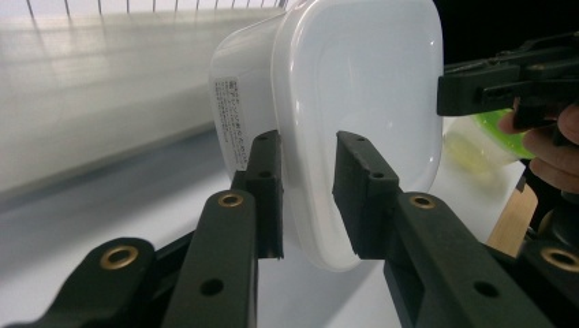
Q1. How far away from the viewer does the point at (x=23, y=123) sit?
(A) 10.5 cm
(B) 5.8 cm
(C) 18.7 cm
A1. (C)

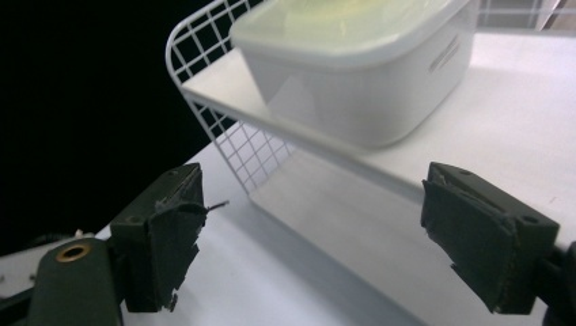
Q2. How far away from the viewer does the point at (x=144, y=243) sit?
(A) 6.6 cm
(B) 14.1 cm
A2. (A)

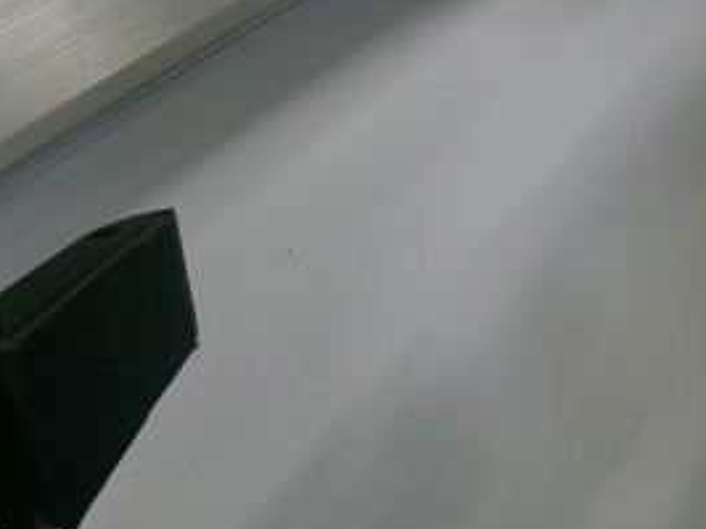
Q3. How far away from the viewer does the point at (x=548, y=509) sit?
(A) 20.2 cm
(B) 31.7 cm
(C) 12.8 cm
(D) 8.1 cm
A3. (C)

